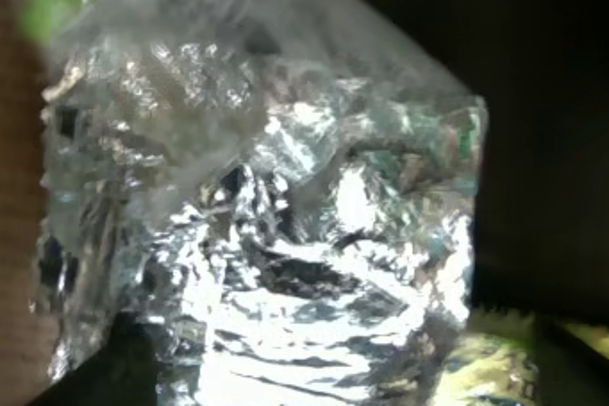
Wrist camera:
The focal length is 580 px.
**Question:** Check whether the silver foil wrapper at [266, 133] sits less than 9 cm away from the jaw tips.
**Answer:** Yes.

